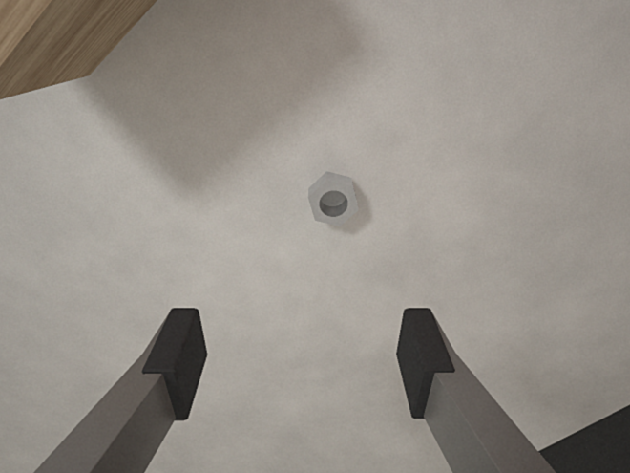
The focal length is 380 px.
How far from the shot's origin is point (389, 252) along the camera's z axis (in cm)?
24.4

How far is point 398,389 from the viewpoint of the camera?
31.2cm

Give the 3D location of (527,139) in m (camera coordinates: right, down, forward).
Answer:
(0.116, -0.053, 0.207)

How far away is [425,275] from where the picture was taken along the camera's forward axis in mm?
253

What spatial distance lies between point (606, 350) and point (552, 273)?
3.82 inches

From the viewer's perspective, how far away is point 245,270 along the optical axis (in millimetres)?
253

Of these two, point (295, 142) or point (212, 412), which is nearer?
point (295, 142)

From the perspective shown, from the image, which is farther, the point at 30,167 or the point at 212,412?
the point at 212,412

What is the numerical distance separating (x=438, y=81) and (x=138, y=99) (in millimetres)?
154

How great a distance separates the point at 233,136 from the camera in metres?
0.208

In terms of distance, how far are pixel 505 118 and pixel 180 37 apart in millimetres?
169

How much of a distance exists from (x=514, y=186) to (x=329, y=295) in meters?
0.134

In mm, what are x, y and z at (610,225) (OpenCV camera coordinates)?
(183, -6, 233)

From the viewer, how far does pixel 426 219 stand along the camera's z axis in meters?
0.232

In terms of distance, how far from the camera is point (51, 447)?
1.173 feet

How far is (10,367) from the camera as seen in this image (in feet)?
0.991

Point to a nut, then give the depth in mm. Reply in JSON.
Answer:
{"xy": [332, 211], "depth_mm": 222}
